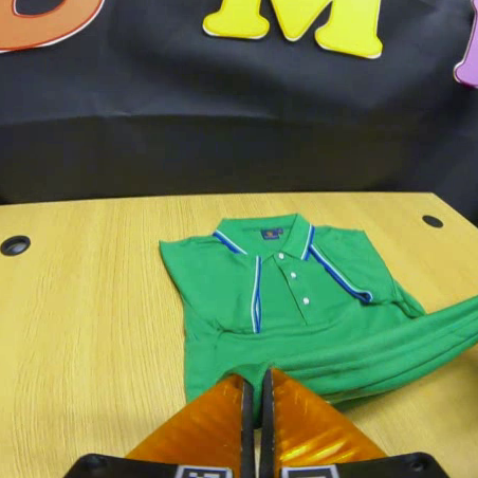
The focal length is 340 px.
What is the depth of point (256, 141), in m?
0.578
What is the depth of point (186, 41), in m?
0.417
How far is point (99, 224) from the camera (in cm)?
50.6
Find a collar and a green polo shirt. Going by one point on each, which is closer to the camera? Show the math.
Collar: pixel (240, 231), depth ≈ 52.2 cm
Green polo shirt: pixel (296, 305), depth ≈ 40.6 cm
Depths: 40.6 < 52.2
Closer to the camera: green polo shirt
